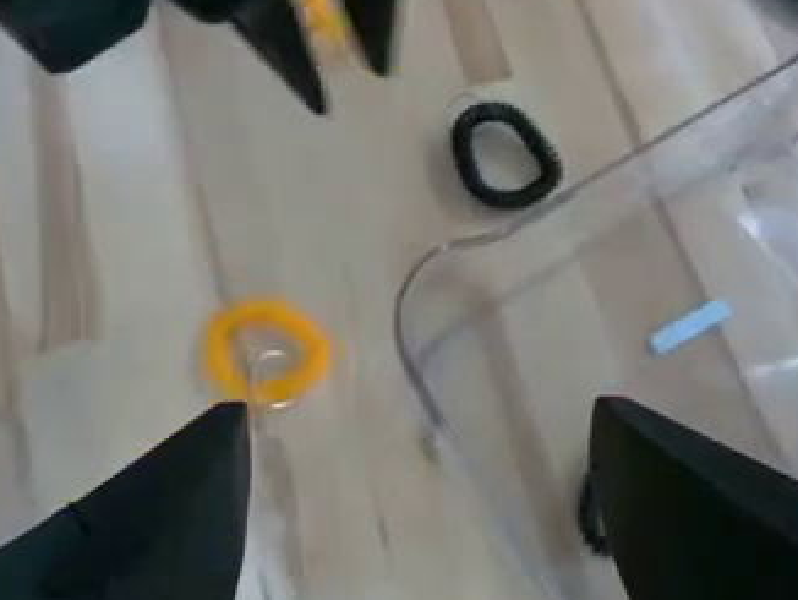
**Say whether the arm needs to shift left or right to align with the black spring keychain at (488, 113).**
right

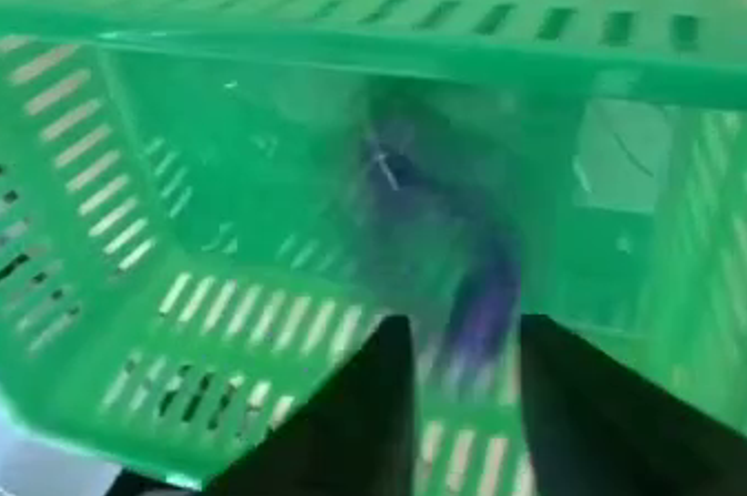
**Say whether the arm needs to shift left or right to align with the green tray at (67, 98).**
left

